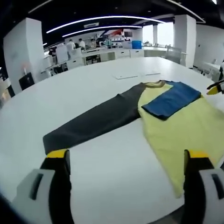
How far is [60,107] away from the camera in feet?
1.290

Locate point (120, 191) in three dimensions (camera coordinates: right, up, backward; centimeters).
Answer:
(1.0, -15.1, -14.0)

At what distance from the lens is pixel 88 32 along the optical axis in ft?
15.932

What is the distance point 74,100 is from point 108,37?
6.547 metres

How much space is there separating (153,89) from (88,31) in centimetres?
710.8

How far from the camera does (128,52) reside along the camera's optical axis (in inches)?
85.95

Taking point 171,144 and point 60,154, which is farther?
point 171,144

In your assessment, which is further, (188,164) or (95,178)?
(95,178)

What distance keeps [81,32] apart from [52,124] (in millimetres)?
7193

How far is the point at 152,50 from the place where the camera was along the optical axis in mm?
2400

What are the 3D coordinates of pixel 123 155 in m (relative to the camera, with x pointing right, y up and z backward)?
(0.024, -0.096, -0.202)

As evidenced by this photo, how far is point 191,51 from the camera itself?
103.60 inches

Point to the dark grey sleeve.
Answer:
(93,121)

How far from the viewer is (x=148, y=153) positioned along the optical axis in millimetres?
194

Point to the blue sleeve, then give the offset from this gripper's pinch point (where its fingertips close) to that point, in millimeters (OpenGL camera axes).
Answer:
(173, 99), offset (215, 96, -194)

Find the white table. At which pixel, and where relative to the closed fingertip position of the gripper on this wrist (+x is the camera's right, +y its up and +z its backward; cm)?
(89, 93), offset (-12.1, 13.1, -31.7)

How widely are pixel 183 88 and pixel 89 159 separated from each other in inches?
18.62

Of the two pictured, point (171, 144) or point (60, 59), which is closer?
point (171, 144)

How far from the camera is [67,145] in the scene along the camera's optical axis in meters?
0.239

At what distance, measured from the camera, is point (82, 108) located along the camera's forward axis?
1.174 ft
